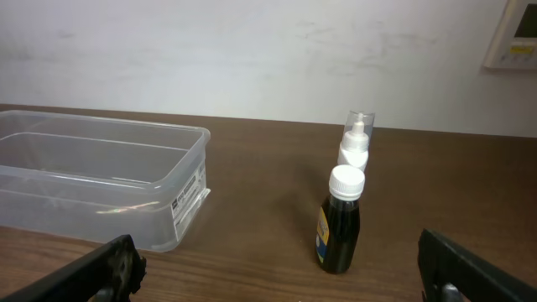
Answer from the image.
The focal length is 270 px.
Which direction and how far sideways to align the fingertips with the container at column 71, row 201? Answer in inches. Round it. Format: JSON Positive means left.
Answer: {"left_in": 8}
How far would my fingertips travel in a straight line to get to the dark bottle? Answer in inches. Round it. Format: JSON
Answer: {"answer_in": 7}
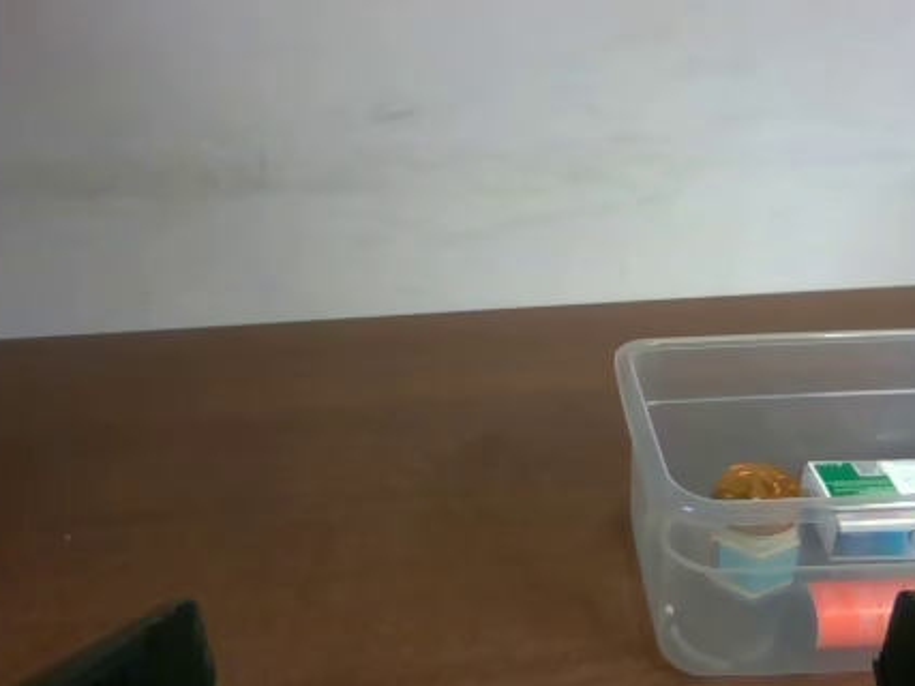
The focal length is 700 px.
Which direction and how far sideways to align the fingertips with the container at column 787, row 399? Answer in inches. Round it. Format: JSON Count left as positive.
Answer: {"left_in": -5}
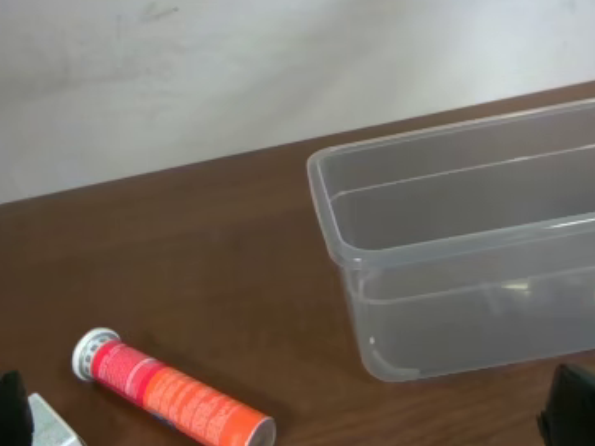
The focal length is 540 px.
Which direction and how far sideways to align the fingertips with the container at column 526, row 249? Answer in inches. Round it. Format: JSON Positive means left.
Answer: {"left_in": -4}
